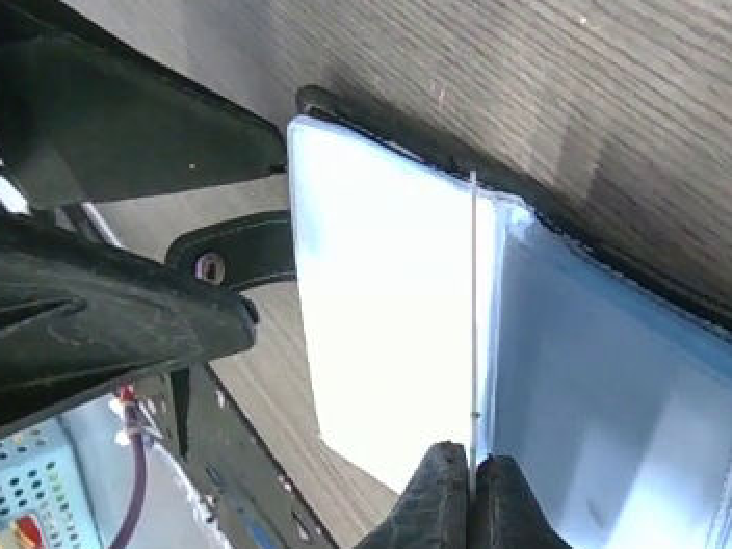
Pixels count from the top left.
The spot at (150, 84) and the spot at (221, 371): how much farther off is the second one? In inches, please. 5.5
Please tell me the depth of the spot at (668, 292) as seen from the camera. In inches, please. 5.5
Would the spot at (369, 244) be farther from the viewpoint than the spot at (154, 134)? no
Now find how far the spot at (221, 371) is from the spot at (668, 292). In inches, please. 10.5
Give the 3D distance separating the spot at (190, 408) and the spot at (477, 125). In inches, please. 11.5
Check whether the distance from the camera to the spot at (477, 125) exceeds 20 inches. no
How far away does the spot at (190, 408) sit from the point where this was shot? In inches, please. 17.2
